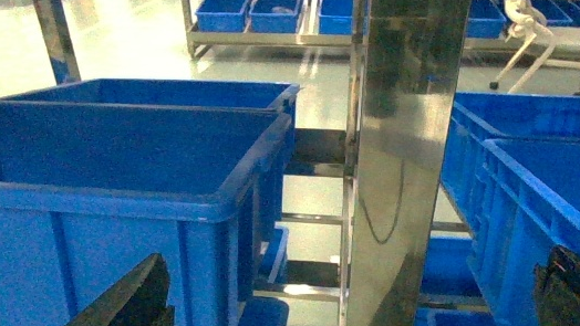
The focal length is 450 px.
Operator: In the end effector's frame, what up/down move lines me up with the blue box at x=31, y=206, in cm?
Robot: The gripper should go 12.3 cm down.
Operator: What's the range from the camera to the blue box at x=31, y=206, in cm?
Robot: Looks like 33.3 cm.
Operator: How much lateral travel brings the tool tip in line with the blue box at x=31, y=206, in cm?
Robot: It's 21.9 cm to the left.
